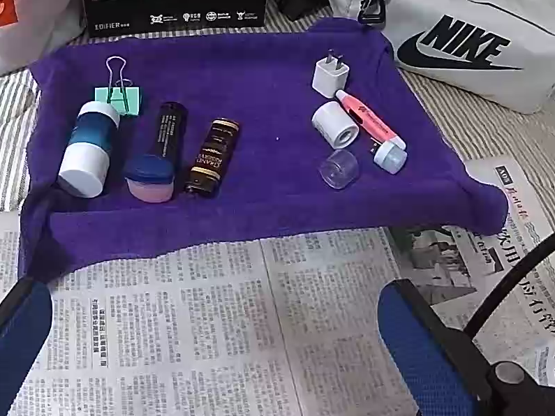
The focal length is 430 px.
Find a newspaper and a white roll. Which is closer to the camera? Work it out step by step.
Newspaper: at (193, 348), depth ~ 25.2 cm
White roll: at (334, 126), depth ~ 34.4 cm
Comparison: 25.2 < 34.4
Closer: newspaper
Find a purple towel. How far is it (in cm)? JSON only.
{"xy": [256, 77], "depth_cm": 42.1}
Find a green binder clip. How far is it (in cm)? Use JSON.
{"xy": [118, 97], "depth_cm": 37.5}
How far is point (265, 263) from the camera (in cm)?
29.4
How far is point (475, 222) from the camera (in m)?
0.301
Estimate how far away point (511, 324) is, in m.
0.249
